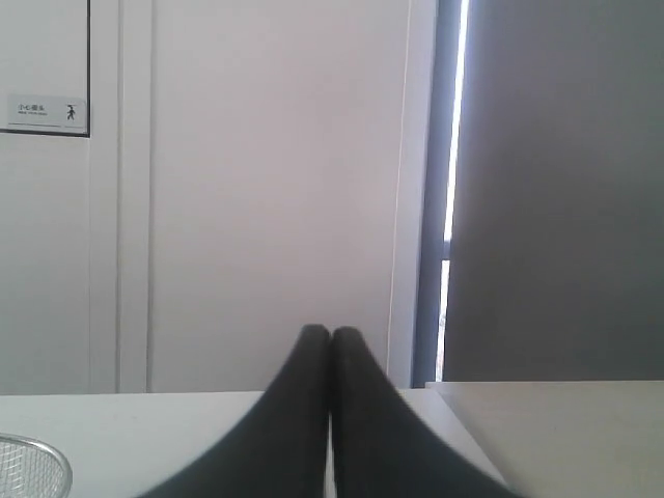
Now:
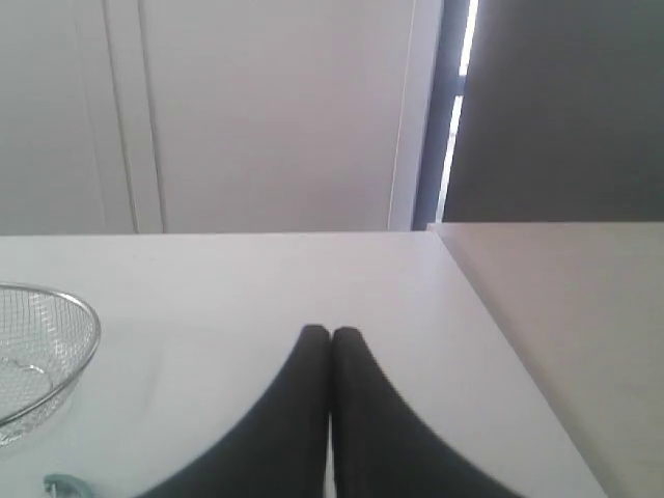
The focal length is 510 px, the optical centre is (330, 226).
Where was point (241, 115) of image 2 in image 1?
[239, 275]
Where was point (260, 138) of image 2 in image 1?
[257, 298]
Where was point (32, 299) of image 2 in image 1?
[3, 450]
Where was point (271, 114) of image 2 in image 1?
[268, 274]
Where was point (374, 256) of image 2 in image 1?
hidden
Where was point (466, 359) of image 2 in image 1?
out of view
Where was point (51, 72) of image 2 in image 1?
[63, 235]
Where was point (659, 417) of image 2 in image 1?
out of view
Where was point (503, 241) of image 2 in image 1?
[507, 400]
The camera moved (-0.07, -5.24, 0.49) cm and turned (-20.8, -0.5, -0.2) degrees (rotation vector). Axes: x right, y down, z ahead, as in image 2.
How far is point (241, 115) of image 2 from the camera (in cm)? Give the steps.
In image 1: (239, 275)
Lens distortion: small
With the camera's turn undone = (239, 275) rotated by (20.8, 0.5, 0.2) degrees = (241, 86)
Shift in y = 86 - 115 = -29 px
Pixels from centre = 86 - 226 = -140 px
Depth = (focal length * move down - pixels from centre * move ahead) / shift = (510 * (-5.24) - (-140) * 0.49) / (-29) = (-2672.4 - (-68.6)) / (-29) = -2603.8 / (-29) = 89.8 cm
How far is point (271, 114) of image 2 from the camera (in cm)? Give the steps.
In image 1: (268, 274)
Lens distortion: small
With the camera's turn undone = (268, 274) rotated by (20.8, 0.5, 0.2) degrees = (271, 85)
Shift in y = 85 - 114 = -29 px
Pixels from centre = 85 - 226 = -141 px
Depth = (focal length * move down - pixels from centre * move ahead) / shift = (510 * (-5.24) - (-141) * 0.49) / (-29) = (-2672.4 - (-69.09)) / (-29) = -2603.31 / (-29) = 89.8 cm
